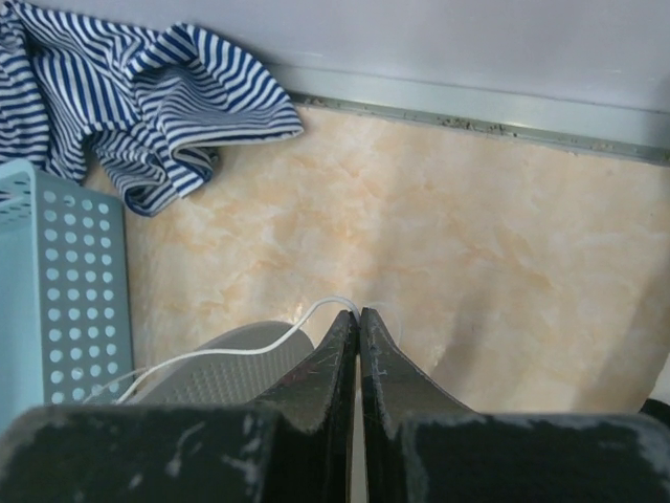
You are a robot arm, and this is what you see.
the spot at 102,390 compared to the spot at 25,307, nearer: spot at 102,390
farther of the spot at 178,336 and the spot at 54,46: spot at 54,46
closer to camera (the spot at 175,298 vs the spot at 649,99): spot at 649,99
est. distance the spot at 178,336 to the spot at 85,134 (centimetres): 20
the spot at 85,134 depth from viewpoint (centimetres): 41
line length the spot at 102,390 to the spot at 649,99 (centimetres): 43
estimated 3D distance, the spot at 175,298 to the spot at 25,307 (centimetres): 19
